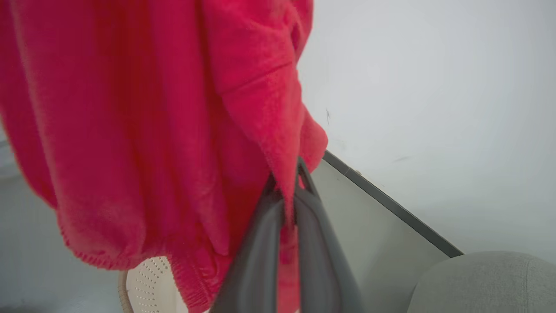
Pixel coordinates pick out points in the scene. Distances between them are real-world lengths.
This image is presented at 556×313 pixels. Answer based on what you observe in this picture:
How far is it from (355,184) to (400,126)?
0.274 m

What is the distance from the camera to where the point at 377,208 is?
0.737m

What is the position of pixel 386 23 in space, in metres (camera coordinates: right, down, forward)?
(0.264, -0.324, 0.517)

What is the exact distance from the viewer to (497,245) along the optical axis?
0.496 m

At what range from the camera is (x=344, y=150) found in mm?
743

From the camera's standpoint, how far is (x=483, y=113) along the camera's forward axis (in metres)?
0.440

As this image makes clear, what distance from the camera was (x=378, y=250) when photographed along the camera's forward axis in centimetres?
63.5

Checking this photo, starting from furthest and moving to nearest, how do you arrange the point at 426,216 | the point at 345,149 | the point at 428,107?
the point at 345,149, the point at 426,216, the point at 428,107

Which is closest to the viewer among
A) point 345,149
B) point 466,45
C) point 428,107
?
point 466,45

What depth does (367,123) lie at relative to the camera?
0.646m

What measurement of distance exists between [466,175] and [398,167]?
0.155m

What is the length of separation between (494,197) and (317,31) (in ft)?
2.067

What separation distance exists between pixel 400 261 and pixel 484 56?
0.550 meters

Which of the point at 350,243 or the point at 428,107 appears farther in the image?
the point at 350,243

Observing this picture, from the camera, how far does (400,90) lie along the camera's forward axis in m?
0.547

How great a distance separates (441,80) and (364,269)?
50.8 cm

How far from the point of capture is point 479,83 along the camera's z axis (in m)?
0.429

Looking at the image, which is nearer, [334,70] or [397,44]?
[397,44]

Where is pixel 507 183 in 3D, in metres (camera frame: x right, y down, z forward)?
(0.494, 0.058, 0.446)

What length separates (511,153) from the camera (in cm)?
42.5

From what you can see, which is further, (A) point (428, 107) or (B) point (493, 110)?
(A) point (428, 107)

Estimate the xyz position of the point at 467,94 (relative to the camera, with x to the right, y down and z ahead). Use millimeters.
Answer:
(405, -133, 450)

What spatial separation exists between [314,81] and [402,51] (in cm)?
28.3
